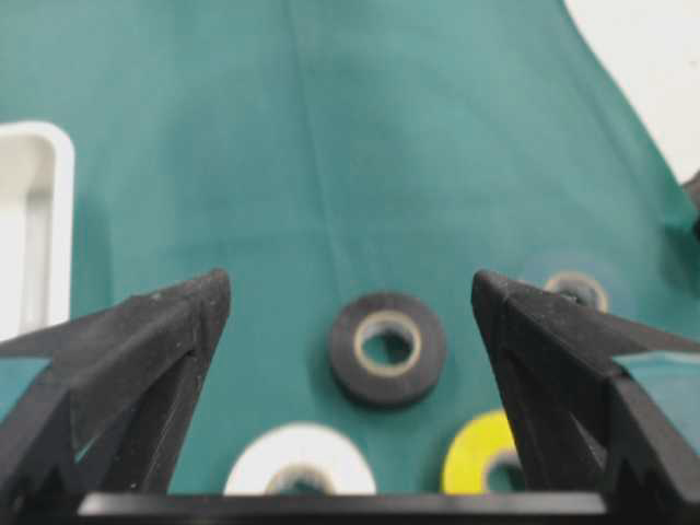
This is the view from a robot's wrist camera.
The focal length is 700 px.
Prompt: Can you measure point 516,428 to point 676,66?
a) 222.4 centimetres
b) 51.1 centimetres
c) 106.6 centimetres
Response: b

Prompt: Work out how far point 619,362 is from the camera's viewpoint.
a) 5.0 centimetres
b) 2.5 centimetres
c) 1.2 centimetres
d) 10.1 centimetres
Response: d

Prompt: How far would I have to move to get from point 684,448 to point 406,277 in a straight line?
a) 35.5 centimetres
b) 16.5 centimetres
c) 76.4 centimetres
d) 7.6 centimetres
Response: a

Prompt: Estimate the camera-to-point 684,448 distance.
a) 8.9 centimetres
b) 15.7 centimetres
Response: a

